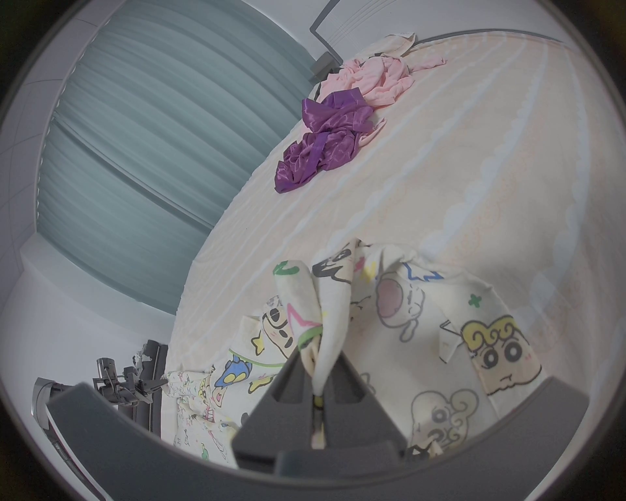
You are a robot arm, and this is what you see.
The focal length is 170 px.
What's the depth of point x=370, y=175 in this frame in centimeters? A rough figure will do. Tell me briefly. Depth: 19cm.
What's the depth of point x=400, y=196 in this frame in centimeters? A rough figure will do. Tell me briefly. Depth: 15cm.
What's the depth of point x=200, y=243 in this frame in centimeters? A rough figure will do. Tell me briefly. Depth: 151cm.
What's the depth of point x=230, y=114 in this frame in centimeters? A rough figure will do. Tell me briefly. Depth: 101cm.
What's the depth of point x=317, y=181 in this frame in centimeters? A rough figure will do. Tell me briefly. Depth: 28cm.
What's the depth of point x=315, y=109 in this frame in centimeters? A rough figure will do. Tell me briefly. Depth: 25cm.
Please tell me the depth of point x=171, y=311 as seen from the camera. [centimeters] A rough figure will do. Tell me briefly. Looks like 184cm.
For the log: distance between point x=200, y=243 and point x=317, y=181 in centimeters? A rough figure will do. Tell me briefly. Approximately 167cm.
